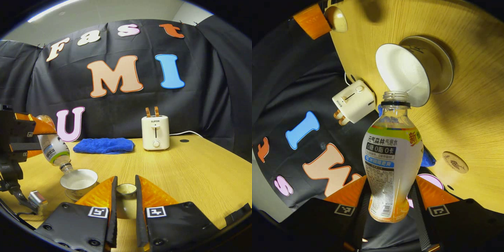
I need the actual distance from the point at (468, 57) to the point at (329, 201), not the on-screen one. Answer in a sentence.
The straight-line distance between the point at (468, 57) and the point at (329, 201) is 7.9 inches.

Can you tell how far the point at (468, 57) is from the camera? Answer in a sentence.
The distance between the lens and the point at (468, 57) is 2.9 inches.

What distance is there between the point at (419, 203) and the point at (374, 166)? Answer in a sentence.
The vector from the point at (419, 203) to the point at (374, 166) has a length of 2.1 inches.

